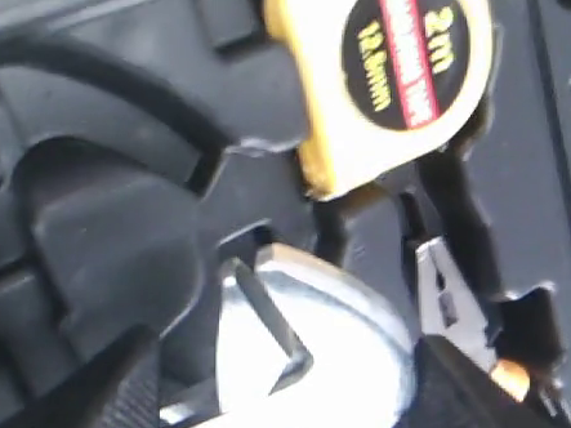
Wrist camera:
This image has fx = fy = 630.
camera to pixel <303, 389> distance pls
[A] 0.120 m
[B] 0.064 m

[A] 0.120 m

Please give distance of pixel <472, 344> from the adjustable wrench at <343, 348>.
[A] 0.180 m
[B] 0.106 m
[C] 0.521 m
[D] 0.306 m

[B] 0.106 m

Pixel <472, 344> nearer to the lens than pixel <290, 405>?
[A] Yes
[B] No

[B] No

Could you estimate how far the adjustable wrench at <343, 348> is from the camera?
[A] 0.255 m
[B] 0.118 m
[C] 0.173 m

[B] 0.118 m

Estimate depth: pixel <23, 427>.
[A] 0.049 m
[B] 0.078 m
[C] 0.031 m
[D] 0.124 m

[B] 0.078 m

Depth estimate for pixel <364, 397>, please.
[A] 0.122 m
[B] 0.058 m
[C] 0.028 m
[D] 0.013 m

[A] 0.122 m

